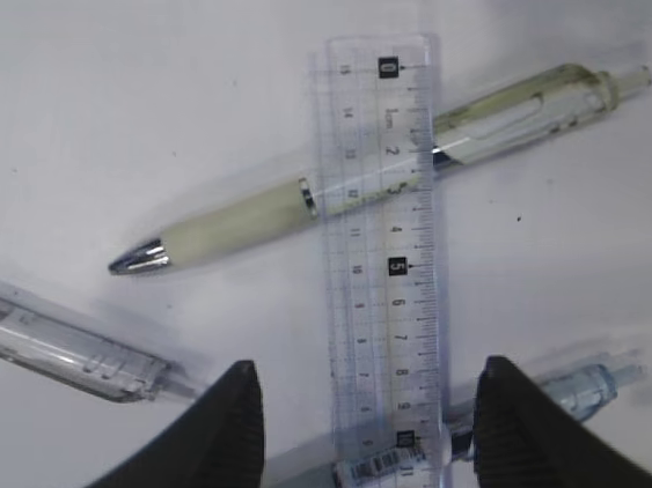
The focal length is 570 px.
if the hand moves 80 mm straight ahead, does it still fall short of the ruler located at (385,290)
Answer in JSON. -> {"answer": false}
